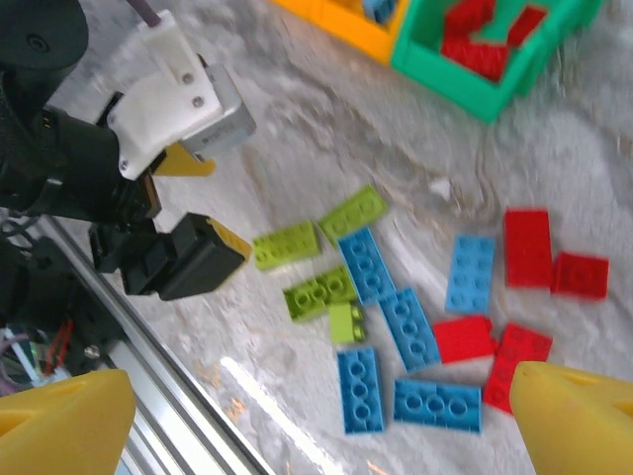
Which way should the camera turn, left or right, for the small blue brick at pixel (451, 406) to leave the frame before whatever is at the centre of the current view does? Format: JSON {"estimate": "left"}
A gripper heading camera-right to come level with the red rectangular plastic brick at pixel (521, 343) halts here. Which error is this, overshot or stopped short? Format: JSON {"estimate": "stopped short"}
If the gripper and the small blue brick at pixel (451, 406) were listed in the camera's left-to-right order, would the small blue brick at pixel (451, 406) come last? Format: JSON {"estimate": "yes"}
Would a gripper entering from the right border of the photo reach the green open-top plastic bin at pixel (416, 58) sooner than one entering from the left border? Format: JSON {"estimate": "yes"}
